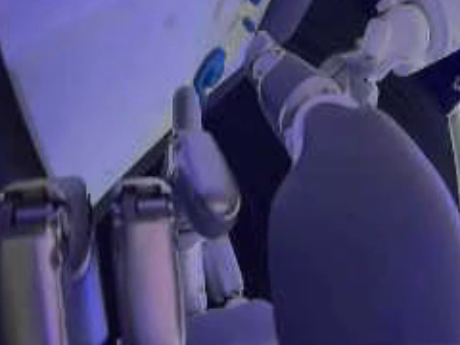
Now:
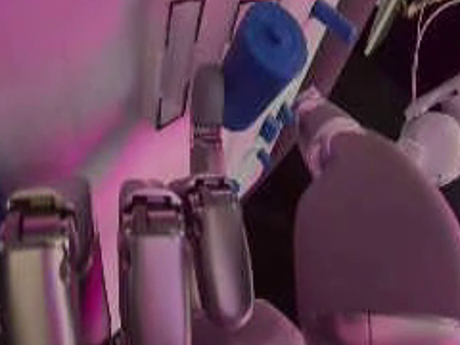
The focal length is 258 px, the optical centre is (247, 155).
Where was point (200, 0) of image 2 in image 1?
out of view
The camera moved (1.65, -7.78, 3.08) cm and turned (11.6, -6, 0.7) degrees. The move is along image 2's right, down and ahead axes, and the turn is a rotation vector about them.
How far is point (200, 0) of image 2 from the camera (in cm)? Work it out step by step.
In image 1: out of view, so can't triangulate
Depth by eye ≈ 9.5 cm
